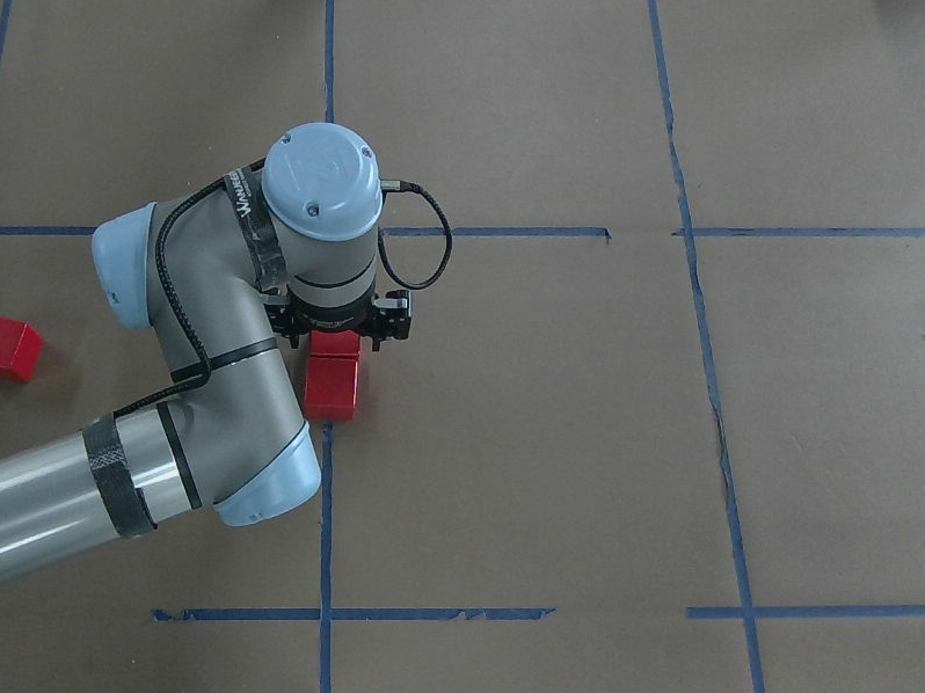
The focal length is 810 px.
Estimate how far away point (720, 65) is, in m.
0.98
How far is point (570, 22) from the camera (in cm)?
100.3
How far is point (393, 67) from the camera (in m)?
0.98
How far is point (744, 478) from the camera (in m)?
0.80
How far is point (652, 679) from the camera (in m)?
0.74
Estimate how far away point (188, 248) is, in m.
0.50
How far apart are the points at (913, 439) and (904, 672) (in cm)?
22.6
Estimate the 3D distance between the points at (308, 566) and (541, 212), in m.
0.46
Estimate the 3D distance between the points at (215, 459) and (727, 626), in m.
0.55
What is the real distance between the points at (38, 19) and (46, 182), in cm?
22.5
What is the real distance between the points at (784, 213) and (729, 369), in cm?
20.2
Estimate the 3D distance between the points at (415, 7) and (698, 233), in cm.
43.9
